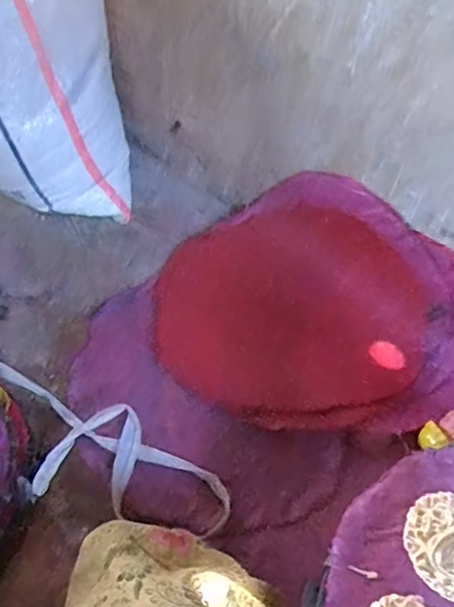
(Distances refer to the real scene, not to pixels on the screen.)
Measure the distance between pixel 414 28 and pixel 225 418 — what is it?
1.512ft

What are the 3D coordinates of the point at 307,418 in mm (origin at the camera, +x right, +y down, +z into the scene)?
(94, 136, 695)

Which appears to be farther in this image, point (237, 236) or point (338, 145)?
point (237, 236)

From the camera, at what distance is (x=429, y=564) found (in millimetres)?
424

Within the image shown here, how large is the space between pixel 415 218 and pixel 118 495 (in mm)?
475

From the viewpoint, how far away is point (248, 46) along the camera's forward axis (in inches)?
29.77

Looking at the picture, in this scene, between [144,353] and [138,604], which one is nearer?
[138,604]

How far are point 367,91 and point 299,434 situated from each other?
0.397 m

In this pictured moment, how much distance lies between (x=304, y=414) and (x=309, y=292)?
20.2 cm

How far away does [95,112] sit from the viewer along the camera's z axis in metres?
0.866

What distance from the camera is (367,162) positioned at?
0.733m

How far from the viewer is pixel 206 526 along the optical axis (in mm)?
629

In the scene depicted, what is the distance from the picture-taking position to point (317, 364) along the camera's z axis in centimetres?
74.4

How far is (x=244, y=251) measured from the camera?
2.758 feet

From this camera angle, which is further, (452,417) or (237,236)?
(237,236)

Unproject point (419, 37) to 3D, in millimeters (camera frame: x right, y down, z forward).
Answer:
(190, -263, 606)

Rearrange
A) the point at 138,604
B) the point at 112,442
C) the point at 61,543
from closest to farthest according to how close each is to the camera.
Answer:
1. the point at 138,604
2. the point at 61,543
3. the point at 112,442

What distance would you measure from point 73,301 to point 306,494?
1.327ft

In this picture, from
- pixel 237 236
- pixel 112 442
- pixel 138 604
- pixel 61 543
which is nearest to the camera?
pixel 138 604

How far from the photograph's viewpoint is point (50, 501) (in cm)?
62.9

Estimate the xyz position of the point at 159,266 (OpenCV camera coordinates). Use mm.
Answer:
(-100, -53, 866)

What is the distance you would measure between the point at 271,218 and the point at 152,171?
281mm

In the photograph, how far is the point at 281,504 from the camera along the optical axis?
2.122 feet
